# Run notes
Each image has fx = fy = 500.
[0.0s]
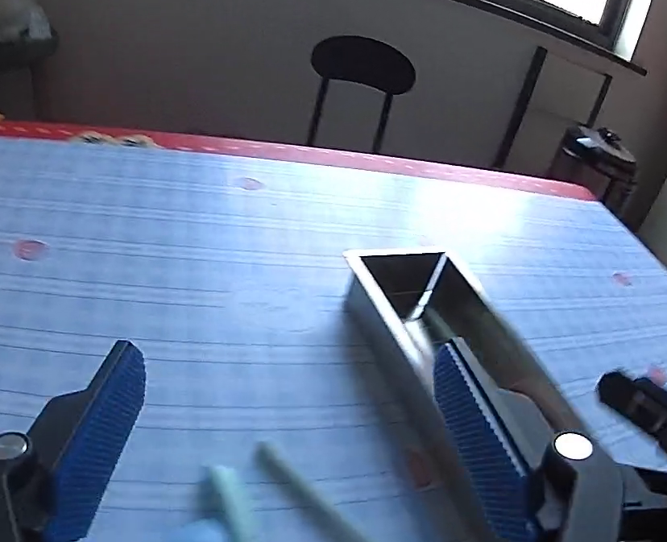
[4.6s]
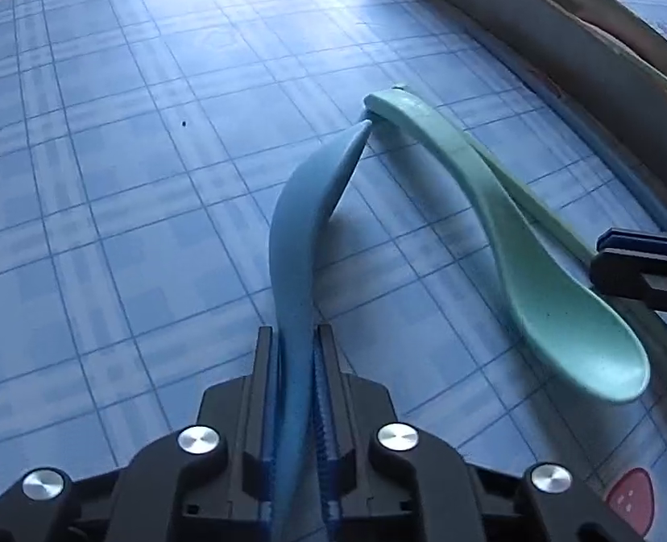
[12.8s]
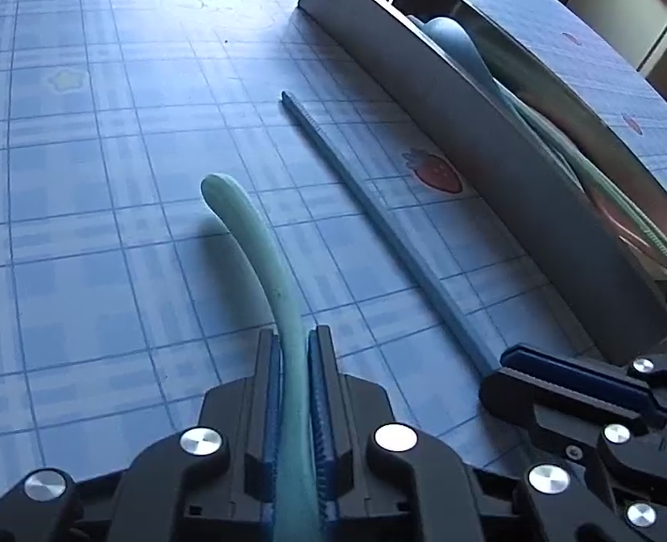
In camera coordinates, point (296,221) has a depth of 17.2 cm.
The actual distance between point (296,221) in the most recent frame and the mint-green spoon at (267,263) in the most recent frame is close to 4.1 cm.
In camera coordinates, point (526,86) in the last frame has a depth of 26.4 cm.
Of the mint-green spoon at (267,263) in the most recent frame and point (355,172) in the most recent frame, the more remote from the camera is point (355,172) in the most recent frame.
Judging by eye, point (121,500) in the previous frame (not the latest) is 6.4 cm from the camera.
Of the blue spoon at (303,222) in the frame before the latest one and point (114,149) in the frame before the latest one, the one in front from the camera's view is the blue spoon at (303,222) in the frame before the latest one.
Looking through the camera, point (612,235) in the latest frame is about 16.9 cm away.
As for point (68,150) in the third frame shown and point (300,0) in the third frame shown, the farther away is point (300,0) in the third frame shown.
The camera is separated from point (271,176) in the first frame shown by 50.5 cm.
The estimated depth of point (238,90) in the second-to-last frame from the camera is 18.5 cm.
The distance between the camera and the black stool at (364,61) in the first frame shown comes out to 106.2 cm.
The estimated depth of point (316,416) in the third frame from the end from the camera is 29.1 cm.
